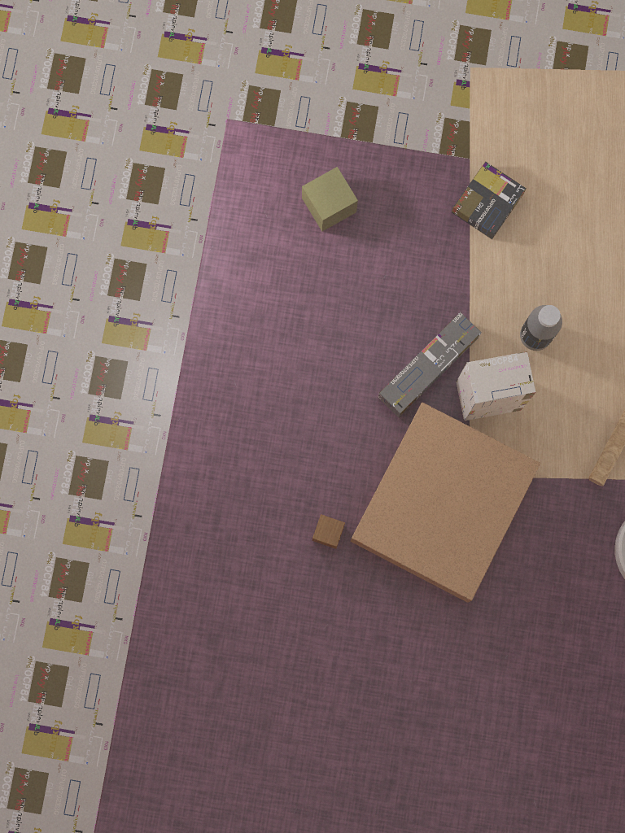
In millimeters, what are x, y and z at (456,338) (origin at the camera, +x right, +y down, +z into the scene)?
(216, -116, 2381)

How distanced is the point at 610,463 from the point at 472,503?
22.3cm

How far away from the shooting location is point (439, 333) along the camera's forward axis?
238.2cm

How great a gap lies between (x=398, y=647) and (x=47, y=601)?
38.62 inches

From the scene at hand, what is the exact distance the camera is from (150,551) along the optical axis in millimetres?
2366

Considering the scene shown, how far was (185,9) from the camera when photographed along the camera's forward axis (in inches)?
129.45

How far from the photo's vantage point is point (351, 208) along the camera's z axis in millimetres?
2415

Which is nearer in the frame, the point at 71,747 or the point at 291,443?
the point at 291,443

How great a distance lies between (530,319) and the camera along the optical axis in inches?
91.68

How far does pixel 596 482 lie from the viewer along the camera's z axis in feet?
7.80

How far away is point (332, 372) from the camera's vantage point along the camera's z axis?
7.916 ft

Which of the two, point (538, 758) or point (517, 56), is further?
point (517, 56)

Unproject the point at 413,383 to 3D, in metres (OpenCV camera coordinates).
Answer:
(0.150, -0.049, 2.369)

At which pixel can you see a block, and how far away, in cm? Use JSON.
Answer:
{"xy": [328, 531], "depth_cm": 233.5}

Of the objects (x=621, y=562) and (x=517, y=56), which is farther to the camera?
(x=517, y=56)

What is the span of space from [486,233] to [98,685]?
122.0 centimetres

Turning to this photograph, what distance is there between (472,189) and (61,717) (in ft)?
4.37

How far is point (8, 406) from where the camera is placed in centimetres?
315.0
